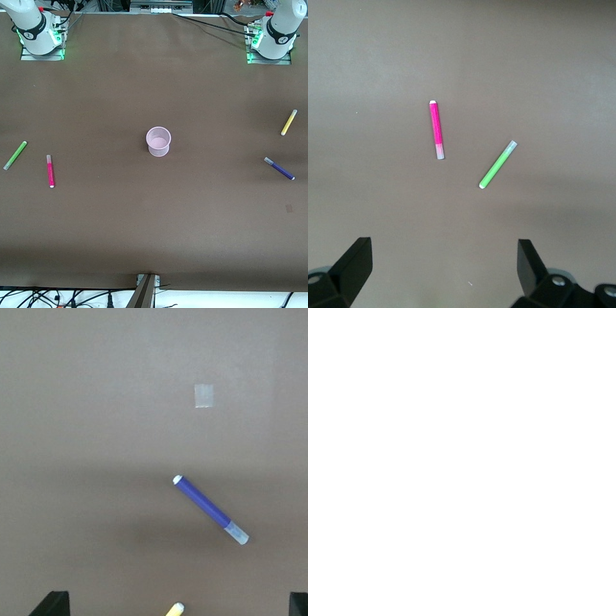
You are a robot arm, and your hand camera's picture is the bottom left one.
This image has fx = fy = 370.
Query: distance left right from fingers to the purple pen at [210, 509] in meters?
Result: Right 0.02 meters
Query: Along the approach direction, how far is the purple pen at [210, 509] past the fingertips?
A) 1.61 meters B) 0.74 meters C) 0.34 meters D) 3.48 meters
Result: C
